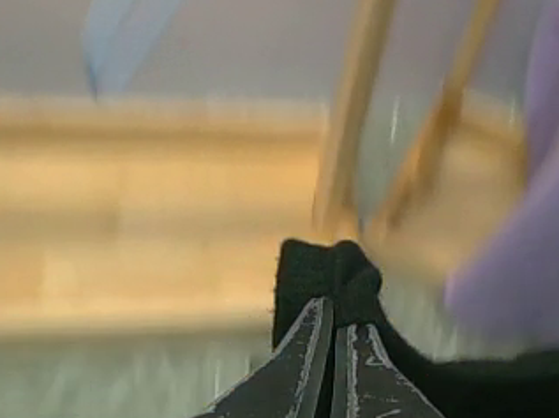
Operator: Can you tell how far the black fabric at pixel (330,272) is from the camera (cm)?
Robot: 15
Operator: Check which of the spot at pixel (316,394) and the spot at pixel (50,39) is farther from the camera.
Robot: spot at pixel (50,39)
Operator: How far from the camera would you say the spot at pixel (337,325) is (cm)?
Robot: 13
Operator: The spot at pixel (313,203) and the spot at pixel (175,365): which one is nearer to the camera?
Robot: spot at pixel (175,365)
